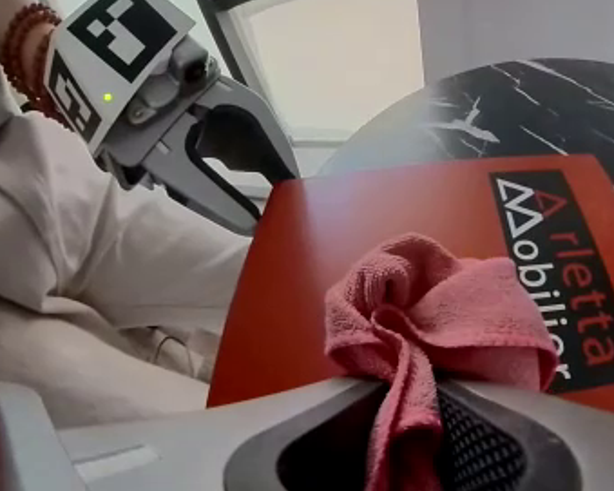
From this vantage point, how far off is the pink cloth at <431, 316>? Use meters. -> ~0.096 m
From this vantage point, how far off is point <593, 339>? Use meters. -> ~0.080 m
From this vantage point, how far off is point <205, 58>? Use meters. -> ~0.175 m
From this vantage point, how far off is point <245, 73>? Use meters. -> ~1.202 m
From this vantage point, how far off is point <211, 60>? Use meters. -> ~0.189 m
